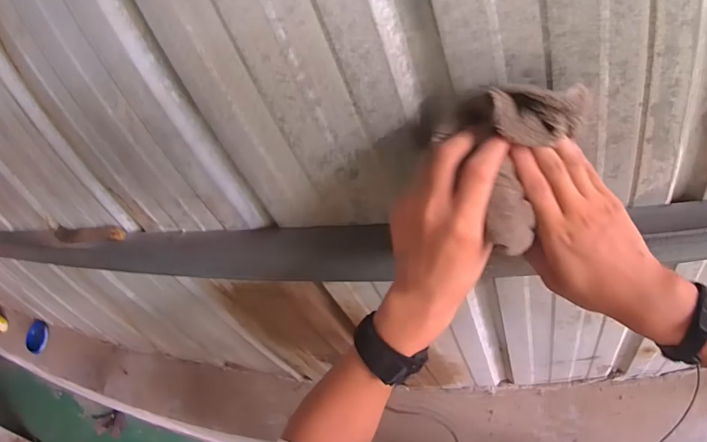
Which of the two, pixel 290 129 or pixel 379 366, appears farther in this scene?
pixel 290 129

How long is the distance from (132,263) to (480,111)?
540 mm

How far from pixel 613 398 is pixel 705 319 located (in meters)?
0.63

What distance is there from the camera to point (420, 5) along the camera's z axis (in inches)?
10.94

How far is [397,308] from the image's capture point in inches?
13.76

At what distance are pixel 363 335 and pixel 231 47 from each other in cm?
24.2

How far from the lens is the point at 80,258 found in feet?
2.26

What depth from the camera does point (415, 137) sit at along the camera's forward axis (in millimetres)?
367

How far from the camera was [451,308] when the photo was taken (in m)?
0.34

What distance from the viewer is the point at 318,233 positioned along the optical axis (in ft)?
1.64

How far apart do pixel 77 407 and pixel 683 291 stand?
2674mm

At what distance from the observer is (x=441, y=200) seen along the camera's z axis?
30.0 centimetres

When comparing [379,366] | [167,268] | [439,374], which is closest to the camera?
[379,366]

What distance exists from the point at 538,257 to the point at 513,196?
0.06m

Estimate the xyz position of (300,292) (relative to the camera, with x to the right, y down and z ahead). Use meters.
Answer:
(-0.076, 0.103, 0.656)

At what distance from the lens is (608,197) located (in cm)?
30.5

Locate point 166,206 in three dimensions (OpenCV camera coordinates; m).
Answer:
(-0.231, -0.013, 0.537)

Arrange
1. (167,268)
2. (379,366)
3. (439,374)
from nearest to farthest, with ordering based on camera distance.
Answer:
(379,366)
(167,268)
(439,374)

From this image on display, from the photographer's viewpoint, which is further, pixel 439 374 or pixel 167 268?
pixel 439 374

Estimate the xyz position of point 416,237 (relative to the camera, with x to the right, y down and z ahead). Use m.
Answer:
(0.044, 0.012, 0.322)

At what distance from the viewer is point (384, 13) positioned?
28.6 centimetres

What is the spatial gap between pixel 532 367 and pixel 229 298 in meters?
0.53
